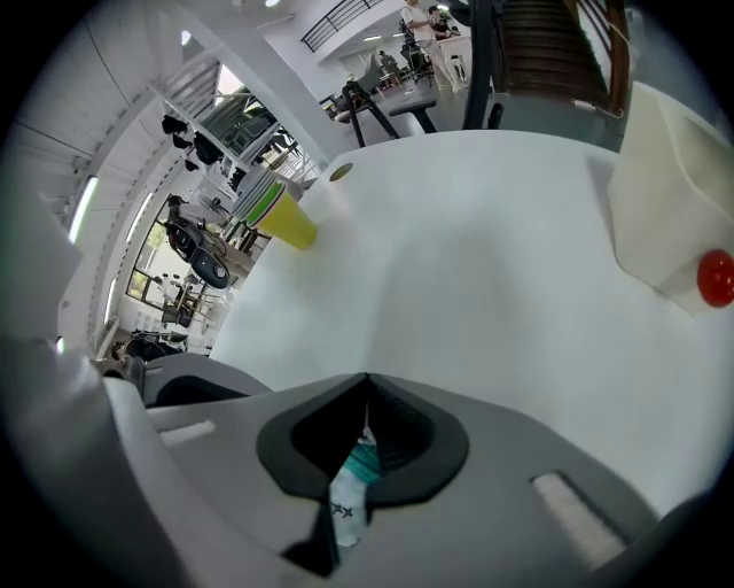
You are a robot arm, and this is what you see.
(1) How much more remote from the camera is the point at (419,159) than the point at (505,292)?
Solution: Something like 10.9 centimetres.
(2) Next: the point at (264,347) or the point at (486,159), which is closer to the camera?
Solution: It's the point at (486,159).
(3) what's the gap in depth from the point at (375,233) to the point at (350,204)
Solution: That's about 5.2 centimetres.
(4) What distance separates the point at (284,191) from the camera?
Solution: Approximately 19.0 centimetres.
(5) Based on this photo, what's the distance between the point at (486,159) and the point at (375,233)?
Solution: My estimate is 16.8 centimetres.
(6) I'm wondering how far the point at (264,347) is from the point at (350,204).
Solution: ~24.0 centimetres
